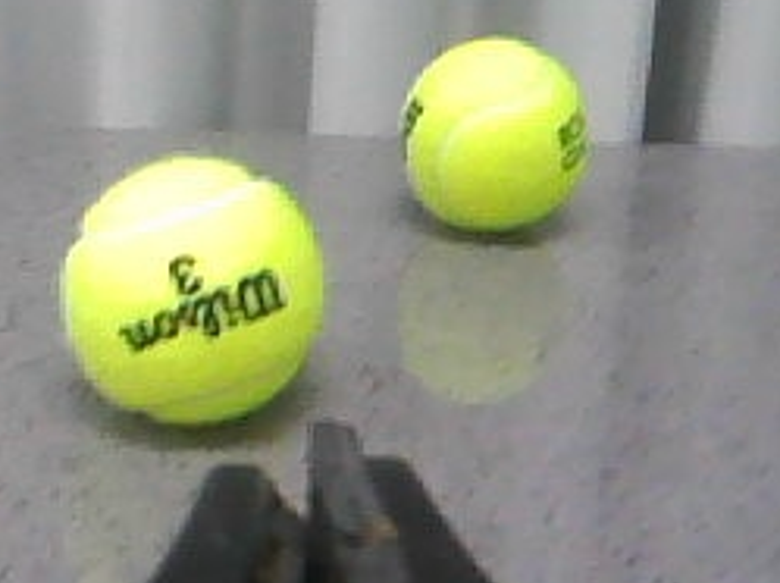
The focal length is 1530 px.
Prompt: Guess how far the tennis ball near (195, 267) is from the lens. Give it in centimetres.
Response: 37.0

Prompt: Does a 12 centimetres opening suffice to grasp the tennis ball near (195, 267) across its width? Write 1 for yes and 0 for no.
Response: 1

